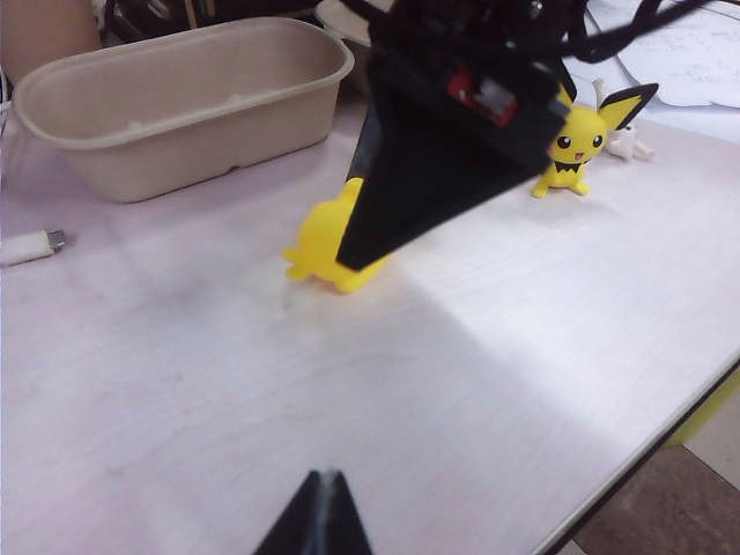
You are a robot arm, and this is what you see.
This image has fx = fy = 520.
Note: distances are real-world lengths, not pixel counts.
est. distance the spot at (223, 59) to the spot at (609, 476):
33.3 cm
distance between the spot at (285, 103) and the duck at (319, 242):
10.5 cm
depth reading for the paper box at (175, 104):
35.0 cm
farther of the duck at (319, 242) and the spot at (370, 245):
the duck at (319, 242)
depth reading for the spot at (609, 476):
18.7 cm
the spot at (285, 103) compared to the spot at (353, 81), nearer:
the spot at (285, 103)
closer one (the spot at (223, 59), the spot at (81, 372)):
the spot at (81, 372)
